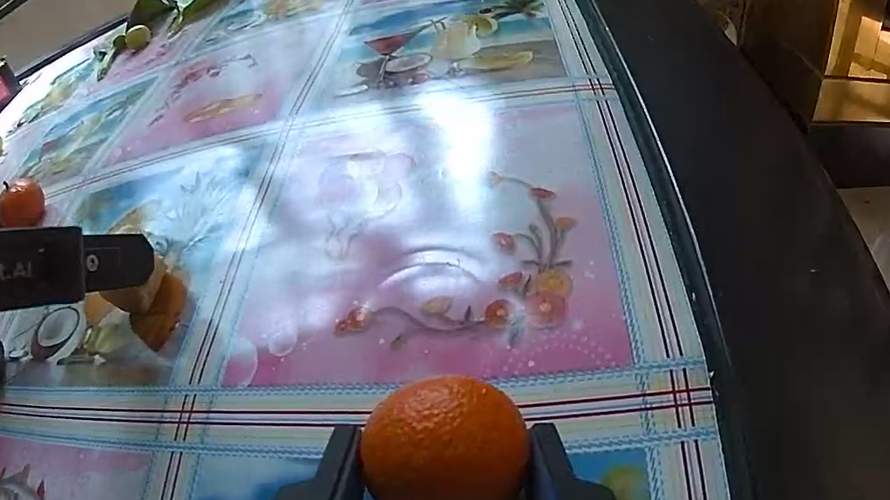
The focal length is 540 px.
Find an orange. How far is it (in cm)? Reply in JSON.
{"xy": [445, 446], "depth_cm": 9.8}
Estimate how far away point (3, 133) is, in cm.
41.1
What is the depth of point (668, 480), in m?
0.11
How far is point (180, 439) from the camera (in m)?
0.15
